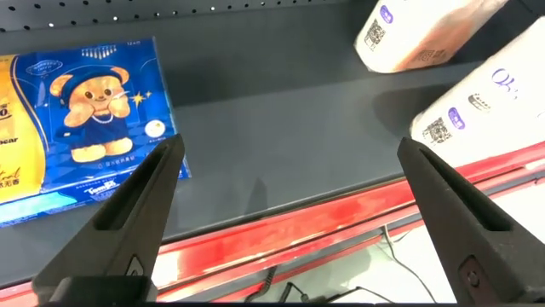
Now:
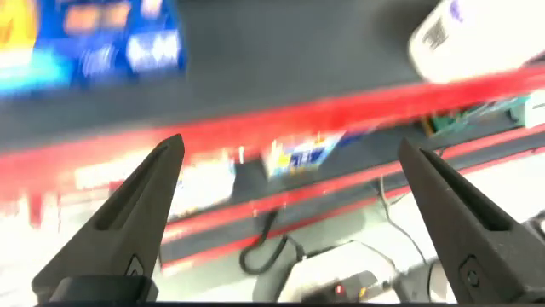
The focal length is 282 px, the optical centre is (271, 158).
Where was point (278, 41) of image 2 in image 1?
[281, 142]
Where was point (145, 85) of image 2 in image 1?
hidden
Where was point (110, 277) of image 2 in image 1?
on the gripper
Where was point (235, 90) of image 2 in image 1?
[240, 201]
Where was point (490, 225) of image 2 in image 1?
on the gripper
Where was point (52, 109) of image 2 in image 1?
[57, 235]
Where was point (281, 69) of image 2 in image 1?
[285, 173]
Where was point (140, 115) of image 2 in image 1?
hidden
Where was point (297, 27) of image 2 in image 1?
[299, 126]
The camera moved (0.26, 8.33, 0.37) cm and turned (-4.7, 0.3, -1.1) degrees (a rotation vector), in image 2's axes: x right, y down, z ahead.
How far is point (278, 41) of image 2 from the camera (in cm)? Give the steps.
Match in image 1: (281, 142)
Lens distortion: small
Without the rotation = (281, 142) rotated by (4.7, -0.3, 1.1) degrees = (280, 119)
Disparity in y = 119 − 41 = 78 px
Pixels from centre = 119 − 158 = -39 px
Depth = (focal length × move down − pixels from centre × move ahead) ÷ disparity = (282 × 8.33 − (-39) × 0.37) ÷ 78 = (2349.06 − (-14.43)) ÷ 78 = 2363.49 ÷ 78 = 30.3 cm
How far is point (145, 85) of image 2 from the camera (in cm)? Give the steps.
Match in image 1: hidden, so can't triangulate
Estimated depth ≈ 25.7 cm
